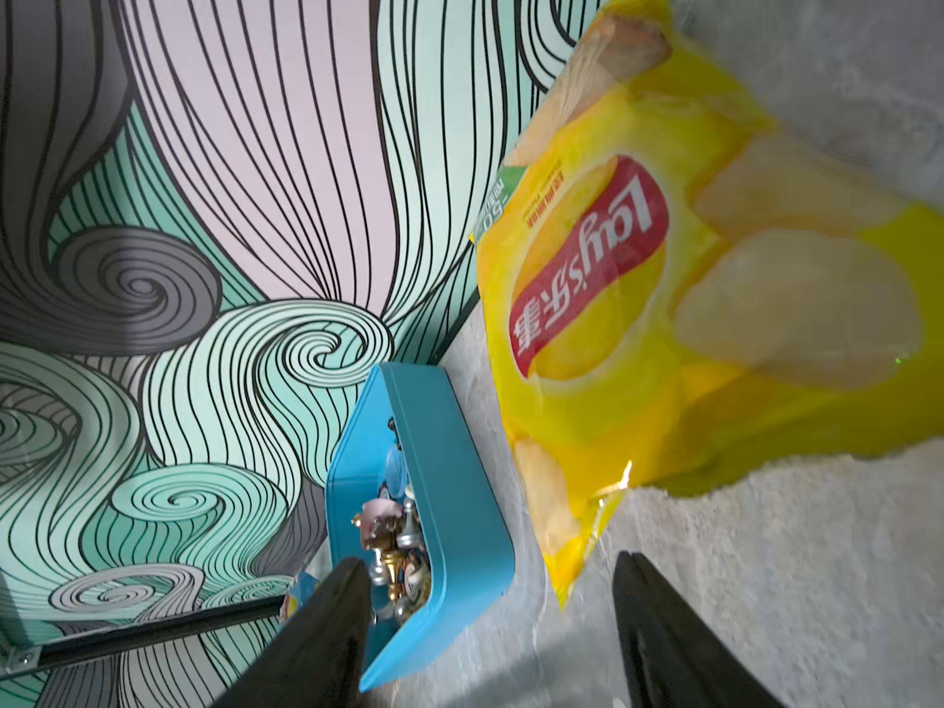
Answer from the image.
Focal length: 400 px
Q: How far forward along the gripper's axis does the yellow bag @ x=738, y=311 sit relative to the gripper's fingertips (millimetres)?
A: 35 mm
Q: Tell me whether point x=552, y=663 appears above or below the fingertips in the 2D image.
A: below
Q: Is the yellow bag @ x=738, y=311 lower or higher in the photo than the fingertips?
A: higher
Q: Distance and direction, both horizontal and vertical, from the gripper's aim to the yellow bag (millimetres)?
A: right 66 mm and up 50 mm
